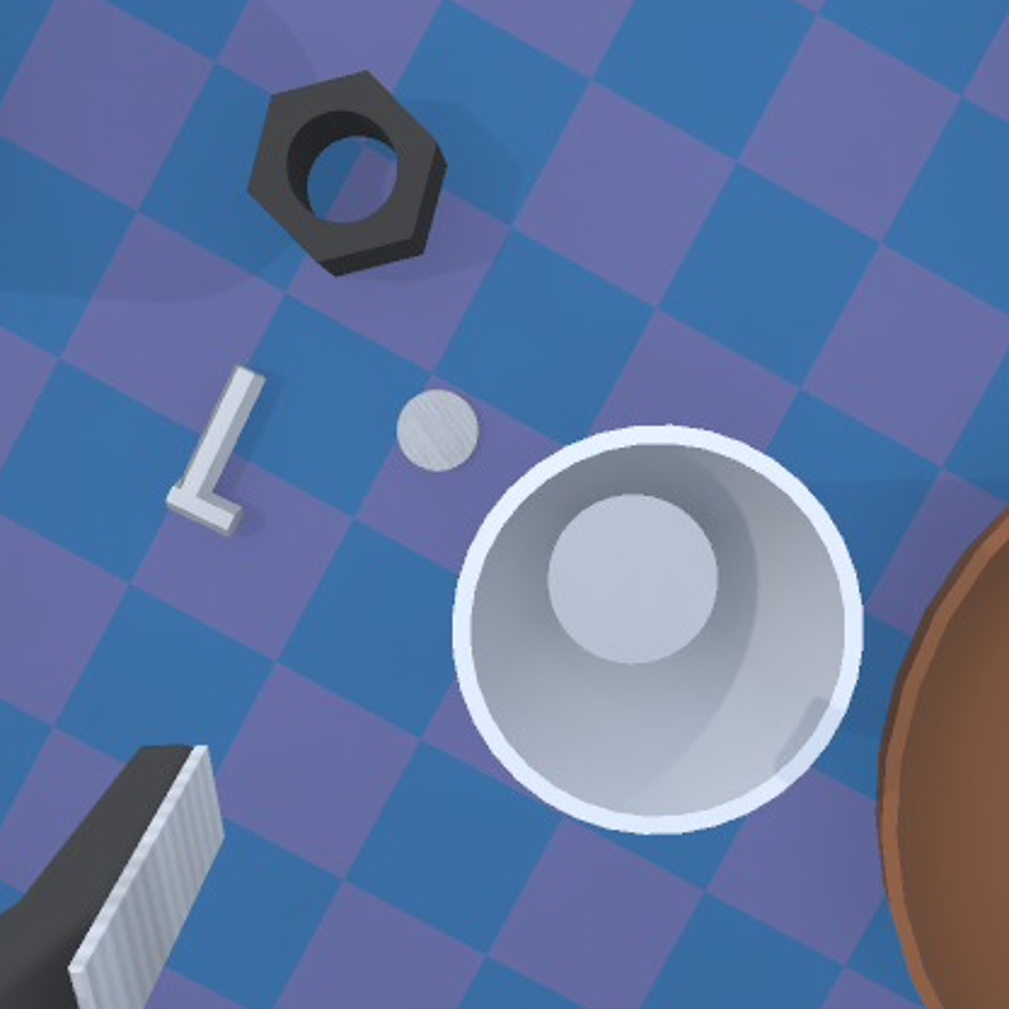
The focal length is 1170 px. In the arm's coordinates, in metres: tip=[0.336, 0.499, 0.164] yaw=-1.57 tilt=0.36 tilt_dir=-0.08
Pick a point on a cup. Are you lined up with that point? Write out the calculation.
Cup: pixel (656, 630)
Going straight down, the gripper lands at: (639, 601)
Error right in the picture ~ 0.004 m
Error up in the picture ~ -0.007 m
Picture right, in the arm's axes = (cos(yaw), sin(yaw)) = (cos(-1.57), sin(-1.57)) = (0.001, -1.000)
Picture up, in the arm's axes = (-sin(yaw), cos(yaw)) = (1.000, 0.001)
Move = error right * picture right + error up * picture up = 0.004 * (0.001, -1.000) + (-0.007) * (1.000, 0.001) = (-0.007, -0.004) m
Target = tip + move = (0.336, 0.499) + (-0.007, -0.004) = (0.329, 0.495) m
Distance to move = sqrt((-0.007)**2 + (-0.004)**2) = 0.008 m
Lined up (within 0.02 m)? 0.008 < 0.02, so yes
